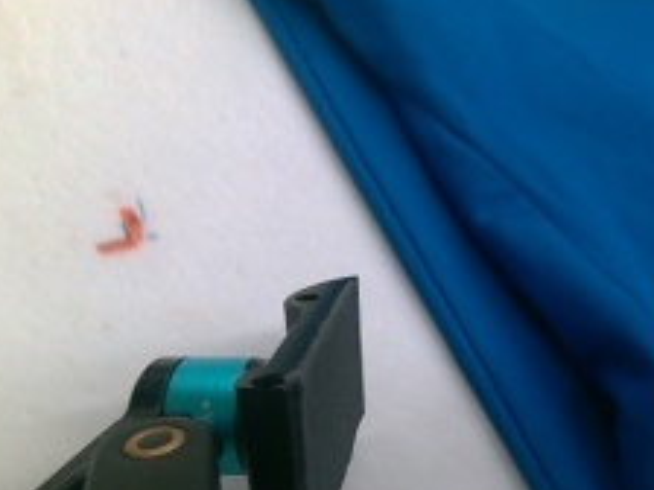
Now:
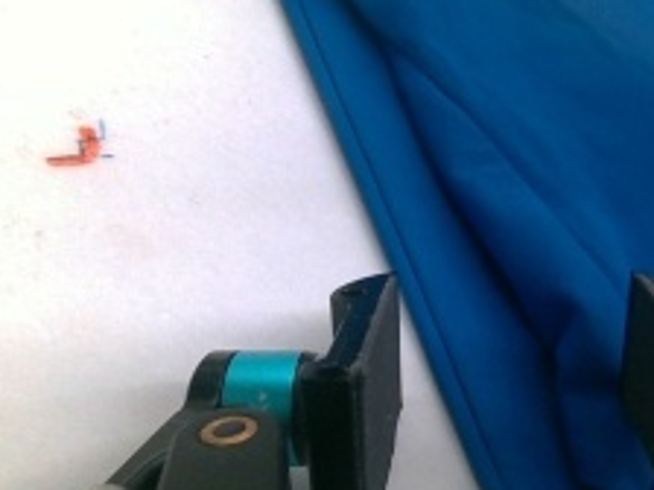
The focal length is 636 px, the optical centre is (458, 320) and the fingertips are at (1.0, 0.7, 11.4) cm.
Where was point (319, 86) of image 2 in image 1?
[334, 139]
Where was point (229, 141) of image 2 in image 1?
[260, 204]
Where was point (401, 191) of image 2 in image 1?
[426, 234]
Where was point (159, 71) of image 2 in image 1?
[182, 140]
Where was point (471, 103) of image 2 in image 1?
[479, 141]
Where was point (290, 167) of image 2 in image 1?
[320, 223]
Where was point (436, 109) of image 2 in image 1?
[449, 152]
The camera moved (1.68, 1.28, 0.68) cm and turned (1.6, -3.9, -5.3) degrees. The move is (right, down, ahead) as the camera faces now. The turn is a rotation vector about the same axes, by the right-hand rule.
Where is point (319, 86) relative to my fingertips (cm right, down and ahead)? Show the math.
Match in image 1: (334, 139)
Lens distortion: small
With the camera's turn undone = (334, 139) rotated by (-1.6, 3.9, 5.3) degrees = (395, 151)
Disparity in x = 395 − 319 = 76 px
Pixels from centre = 395 − 458 = -63 px
Depth = (focal length × move right − pixels from centre × move ahead) ÷ disparity = (636 × 1.68 − (-63) × 0.68) ÷ 76 = (1068.48 − (-42.84)) ÷ 76 = 1111.32 ÷ 76 = 14.6 cm
Right of the camera = (x − centre x) × depth ÷ focal length = (319 − 458) × 14.6 ÷ 636 = -3.2 cm
Down from the camera = (y − centre y) × depth ÷ focal length = (86 − 320) × 14.6 ÷ 636 = -5.4 cm
Offset = (right, down, depth) − fingertips = (-3.2, -5.4, 14.6) − (1.0, 0.7, 11.4) = (-4.2, -6.1, 3.2) cm
Between the fingers? no
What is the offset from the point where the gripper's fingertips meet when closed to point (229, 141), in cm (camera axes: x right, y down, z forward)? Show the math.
Match in image 1: (260, 204)
Lens distortion: small
With the camera's turn undone = (260, 204) rotated by (-1.6, 3.9, 5.3) degrees = (318, 209)
Disparity in x = 318 − 229 = 89 px
Pixels from centre = 318 − 458 = -140 px
Depth = (focal length × move right − pixels from centre × move ahead) ÷ disparity = (636 × 1.68 − (-140) × 0.68) ÷ 89 = (1068.48 − (-95.2)) ÷ 89 = 1163.68 ÷ 89 = 13.1 cm
Right of the camera = (x − centre x) × depth ÷ focal length = (229 − 458) × 13.1 ÷ 636 = -4.7 cm
Down from the camera = (y − centre y) × depth ÷ focal length = (141 − 320) × 13.1 ÷ 636 = -3.7 cm
Offset = (right, down, depth) − fingertips = (-4.7, -3.7, 13.1) − (1.0, 0.7, 11.4) = (-5.7, -4.4, 1.7) cm
Between the fingers? no
